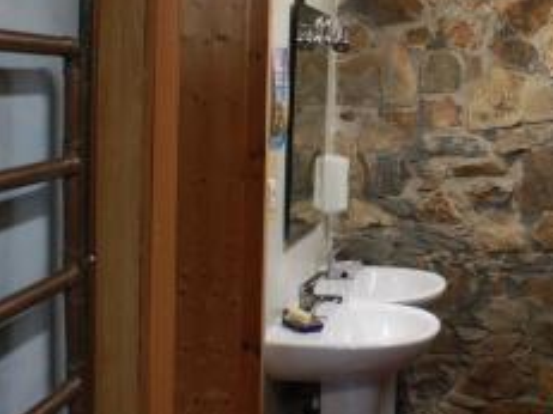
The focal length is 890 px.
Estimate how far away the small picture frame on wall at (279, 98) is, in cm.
255.1
